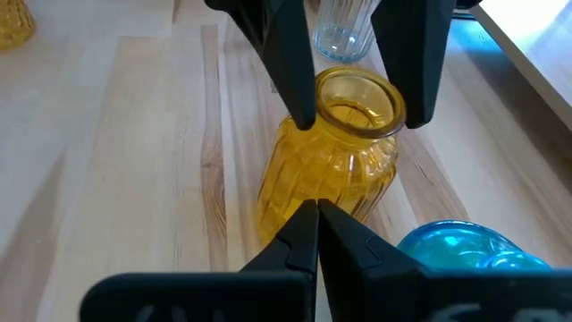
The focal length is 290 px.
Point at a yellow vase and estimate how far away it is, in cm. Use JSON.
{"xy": [332, 160], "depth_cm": 11.0}
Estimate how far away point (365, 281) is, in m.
0.06
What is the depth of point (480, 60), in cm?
33.5
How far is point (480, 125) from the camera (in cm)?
27.3
